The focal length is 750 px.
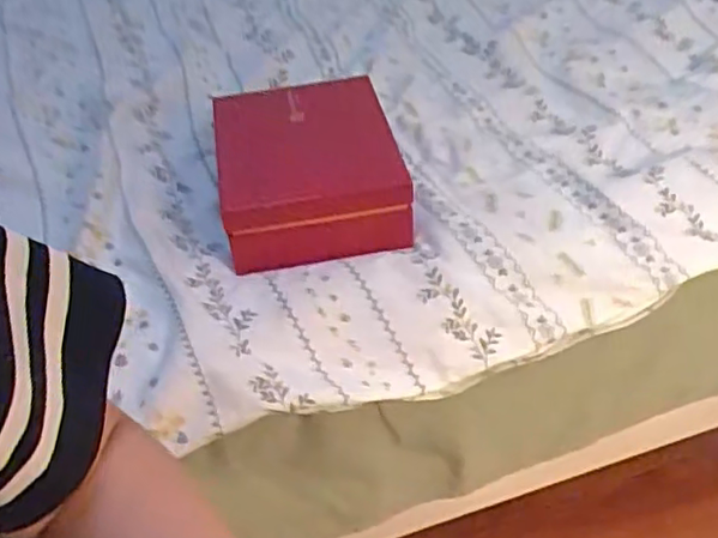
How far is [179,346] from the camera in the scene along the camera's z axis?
535 millimetres

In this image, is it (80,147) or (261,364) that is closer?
(261,364)

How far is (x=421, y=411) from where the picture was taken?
1.999 ft

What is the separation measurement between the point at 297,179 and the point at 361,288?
110 millimetres

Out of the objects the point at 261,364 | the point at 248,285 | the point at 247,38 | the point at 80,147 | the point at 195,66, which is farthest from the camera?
the point at 247,38

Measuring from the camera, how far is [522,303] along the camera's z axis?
1.932 ft

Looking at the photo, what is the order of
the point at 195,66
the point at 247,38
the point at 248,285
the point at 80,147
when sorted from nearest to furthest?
the point at 248,285
the point at 80,147
the point at 195,66
the point at 247,38

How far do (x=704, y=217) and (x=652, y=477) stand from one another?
1.571 ft

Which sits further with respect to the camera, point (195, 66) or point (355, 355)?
point (195, 66)

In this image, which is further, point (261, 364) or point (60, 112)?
point (60, 112)

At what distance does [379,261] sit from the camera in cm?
59.5

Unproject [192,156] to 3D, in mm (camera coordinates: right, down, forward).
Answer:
(-165, -112, 744)

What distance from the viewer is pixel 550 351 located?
0.59m

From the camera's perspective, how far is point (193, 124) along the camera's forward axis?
77.8 cm

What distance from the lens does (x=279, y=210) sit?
593mm

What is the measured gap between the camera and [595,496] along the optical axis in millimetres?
957

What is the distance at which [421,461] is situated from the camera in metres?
0.66

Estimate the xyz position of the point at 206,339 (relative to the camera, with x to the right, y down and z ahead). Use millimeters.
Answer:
(-110, 51, 542)

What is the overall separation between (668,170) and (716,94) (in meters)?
0.15

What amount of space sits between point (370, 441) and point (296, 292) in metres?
0.14

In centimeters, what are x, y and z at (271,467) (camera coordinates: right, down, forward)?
(-7.1, 16.2, 61.0)

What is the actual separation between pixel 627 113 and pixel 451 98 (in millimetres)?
176

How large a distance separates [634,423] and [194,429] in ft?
1.53
